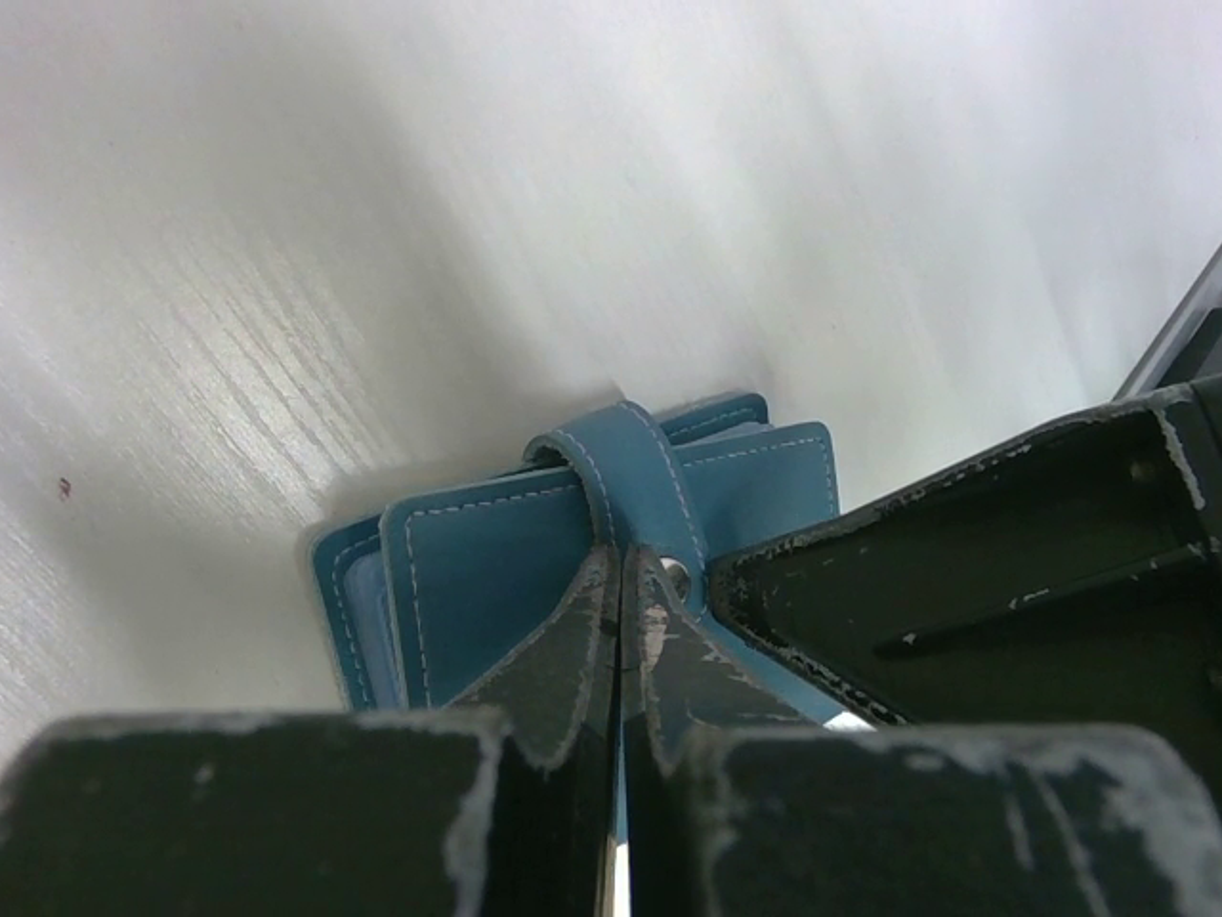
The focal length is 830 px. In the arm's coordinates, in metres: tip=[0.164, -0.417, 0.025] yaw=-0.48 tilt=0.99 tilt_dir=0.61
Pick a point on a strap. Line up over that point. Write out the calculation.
Strap: at (615, 449)
Where the gripper would land: (566, 551)
Error right in the image ≈ -0.003 m
Error up in the image ≈ 0.021 m
Image right, in the arm's axes = (cos(yaw), sin(yaw)) = (cos(-0.48), sin(-0.48)) = (0.887, -0.462)
Image up, in the arm's axes = (-sin(yaw), cos(yaw)) = (0.462, 0.887)
Move = error right · image right + error up · image up = -0.003 · (0.887, -0.462) + 0.021 · (0.462, 0.887) = (0.007, 0.020) m
Goal = tip + move = (0.164, -0.417) + (0.007, 0.020) = (0.171, -0.397) m
Length of the move = √(0.007² + 0.020²) = 0.021 m
Lined up before moving (within 0.02 m)? 0.021 ≥ 0.02, so no
